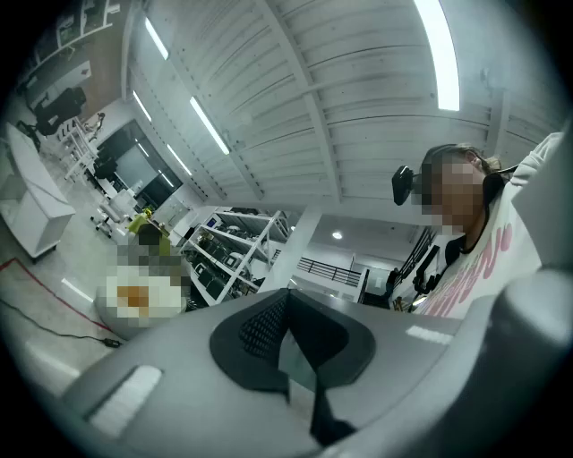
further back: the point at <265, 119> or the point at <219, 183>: the point at <219, 183>
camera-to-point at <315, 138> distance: 6 feet
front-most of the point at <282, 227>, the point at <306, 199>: the point at <282, 227>
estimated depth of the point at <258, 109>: 5 feet
